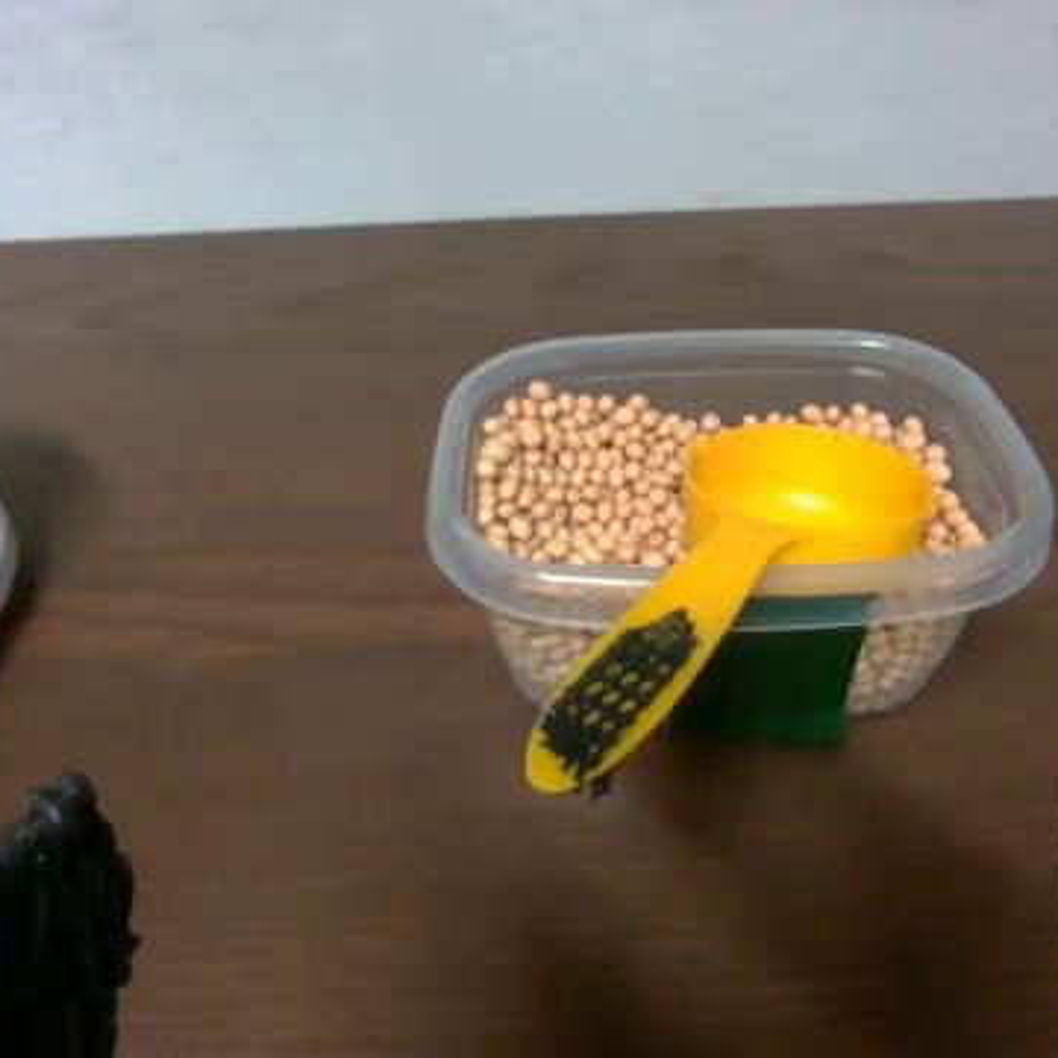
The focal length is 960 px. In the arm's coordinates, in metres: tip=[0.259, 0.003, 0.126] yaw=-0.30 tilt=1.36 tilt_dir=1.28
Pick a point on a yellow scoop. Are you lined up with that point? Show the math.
Yellow scoop: pixel (715, 577)
Where the gripper would land if lowered straight down: below the picture
Offset right in the picture ≈ 0.029 m
Offset up in the picture ≈ 0.104 m
Picture right, in the arm's axes = (cos(yaw), sin(yaw)) = (cos(-0.30), sin(-0.30)) = (0.955, -0.296)
Picture up, in the arm's axes = (-sin(yaw), cos(yaw)) = (0.296, 0.955)
Move = offset right × picture right + offset up × picture up = 0.029 × (0.955, -0.296) + 0.104 × (0.296, 0.955) = (0.058, 0.091) m
New position = tip + move = (0.259, 0.003) + (0.058, 0.091) = (0.317, 0.094) m
Length of the move = √(0.058² + 0.091²) = 0.108 m
Lined up (within 0.02 m)? 0.108 ≥ 0.02, so no
